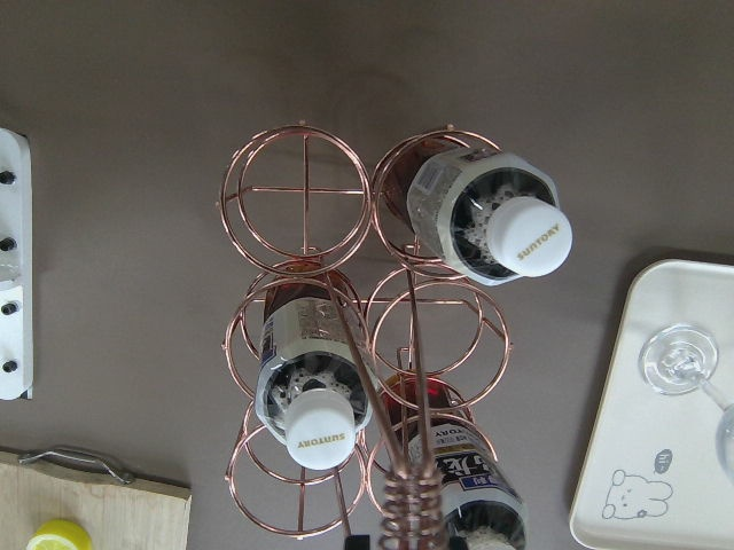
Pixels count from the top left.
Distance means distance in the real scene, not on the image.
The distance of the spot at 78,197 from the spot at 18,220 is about 5.3cm.
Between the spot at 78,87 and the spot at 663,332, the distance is 53.6cm.
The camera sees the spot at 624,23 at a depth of 40.4cm.
